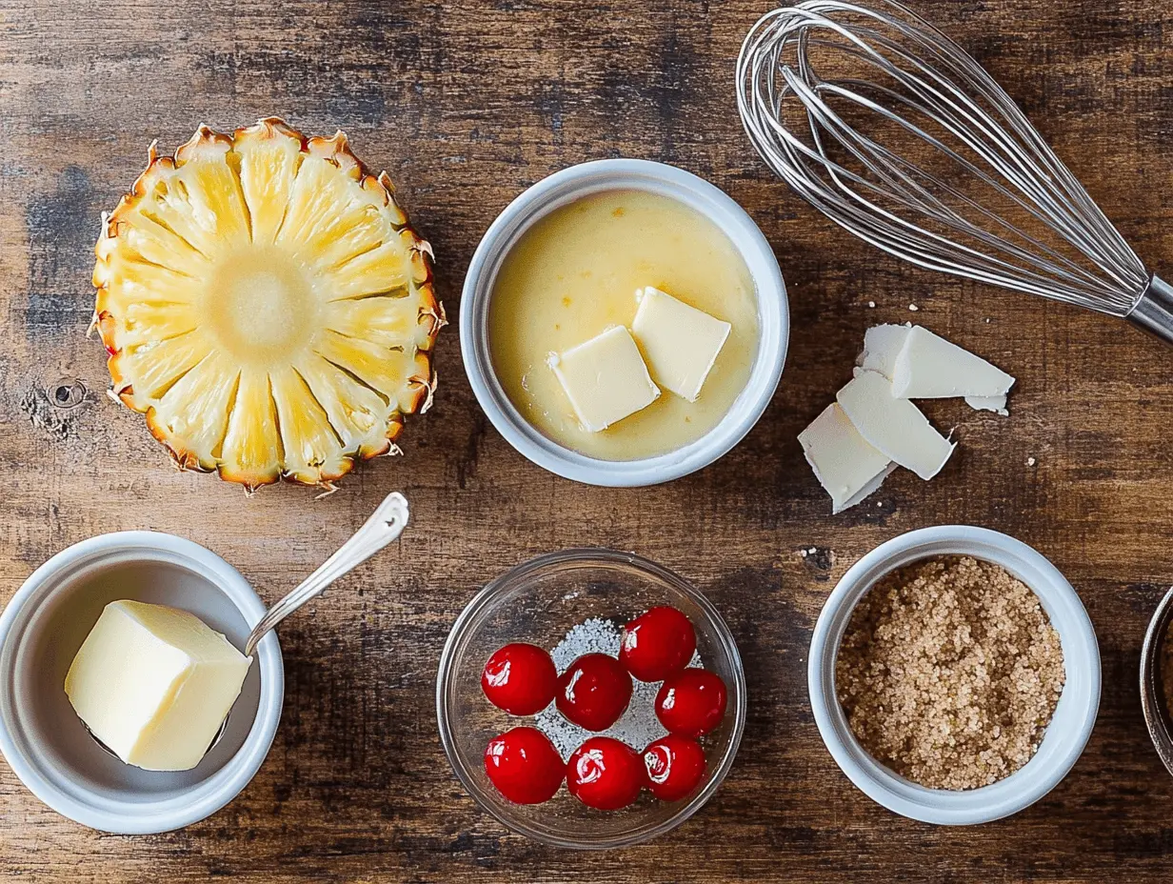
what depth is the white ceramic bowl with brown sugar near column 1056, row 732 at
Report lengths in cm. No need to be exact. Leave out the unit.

53

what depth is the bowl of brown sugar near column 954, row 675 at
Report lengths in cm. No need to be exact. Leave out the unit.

52

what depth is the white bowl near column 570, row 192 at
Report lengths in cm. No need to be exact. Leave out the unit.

52

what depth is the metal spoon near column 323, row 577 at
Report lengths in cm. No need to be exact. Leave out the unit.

49

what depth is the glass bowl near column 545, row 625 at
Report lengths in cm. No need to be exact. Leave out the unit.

54

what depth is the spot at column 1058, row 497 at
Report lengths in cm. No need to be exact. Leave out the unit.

54

